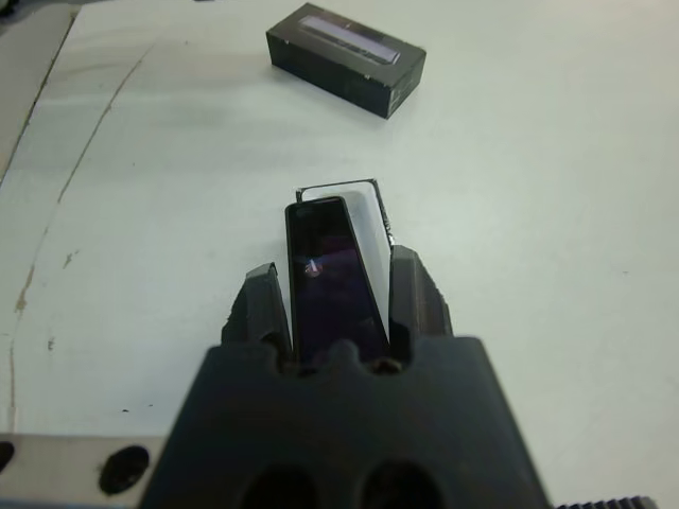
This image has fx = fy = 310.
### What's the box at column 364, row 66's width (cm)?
Best guess: 5.6 centimetres.

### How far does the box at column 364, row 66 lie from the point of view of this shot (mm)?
It's roughly 223 millimetres from the lens.

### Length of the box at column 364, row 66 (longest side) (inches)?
Somewhere around 4.6 inches.

